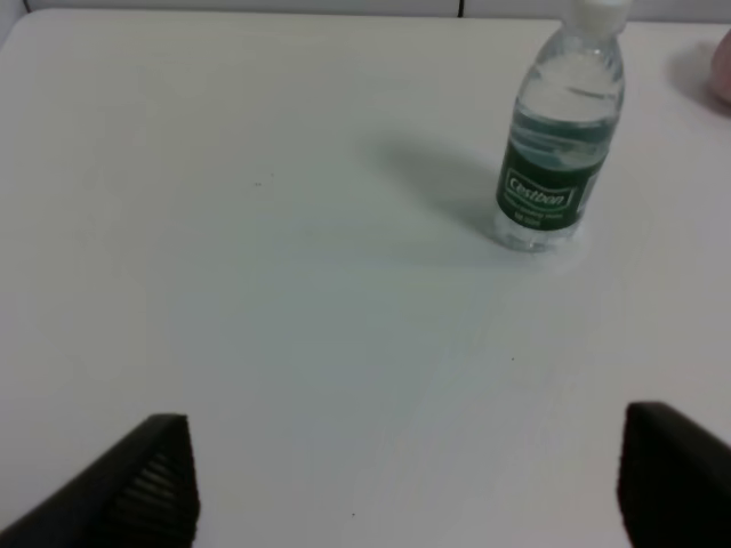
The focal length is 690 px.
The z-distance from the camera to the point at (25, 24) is 63.9 cm.
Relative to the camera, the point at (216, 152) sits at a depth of 53.6 cm.
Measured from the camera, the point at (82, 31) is 63.5 cm away.
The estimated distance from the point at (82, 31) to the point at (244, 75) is 16.5 cm.
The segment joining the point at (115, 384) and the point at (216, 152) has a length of 20.6 cm.
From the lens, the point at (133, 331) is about 42.9 cm away.
